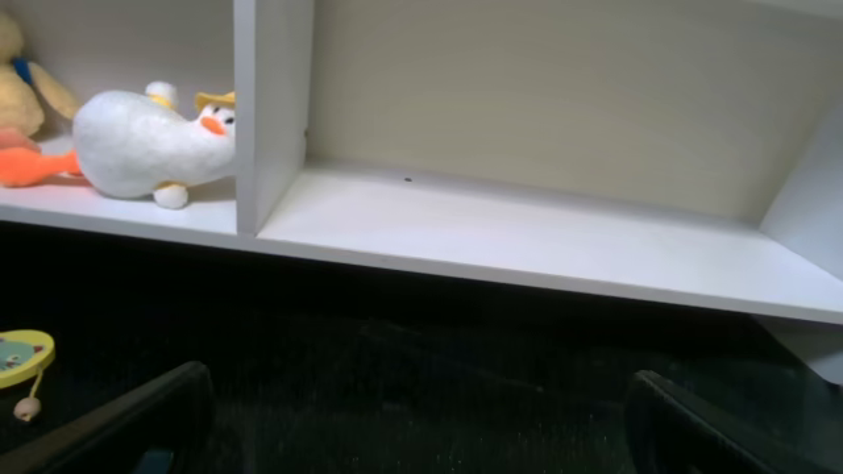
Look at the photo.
The side of the gripper that the white duck is on is the left.
The off-center distance of the small yellow rattle drum from the gripper centerline is 253 mm to the left.
The forward distance from the fingertips along the gripper's pointing direction to the white duck is 209 mm.
